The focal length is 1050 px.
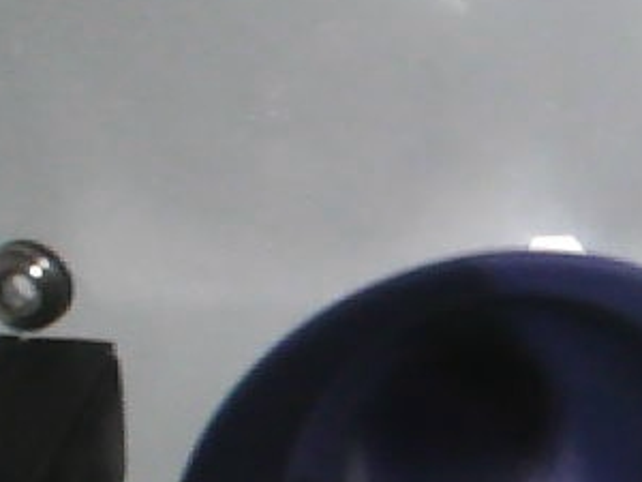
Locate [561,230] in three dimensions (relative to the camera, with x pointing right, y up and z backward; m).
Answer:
(0.035, 0.001, -0.151)

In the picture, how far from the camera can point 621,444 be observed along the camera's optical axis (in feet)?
0.333

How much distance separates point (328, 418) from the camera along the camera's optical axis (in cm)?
10.1

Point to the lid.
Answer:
(386, 97)

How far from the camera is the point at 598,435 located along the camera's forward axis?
0.102 meters

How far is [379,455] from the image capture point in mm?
104

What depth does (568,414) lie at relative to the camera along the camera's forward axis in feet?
0.335

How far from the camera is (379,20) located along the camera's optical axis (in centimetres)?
13.7

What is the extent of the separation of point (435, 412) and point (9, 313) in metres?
0.071

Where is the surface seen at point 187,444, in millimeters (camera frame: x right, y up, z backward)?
(-19, -29, -158)

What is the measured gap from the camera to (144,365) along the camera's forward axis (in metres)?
0.153

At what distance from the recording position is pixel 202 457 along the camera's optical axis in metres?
0.100

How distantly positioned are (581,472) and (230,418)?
3.5 centimetres
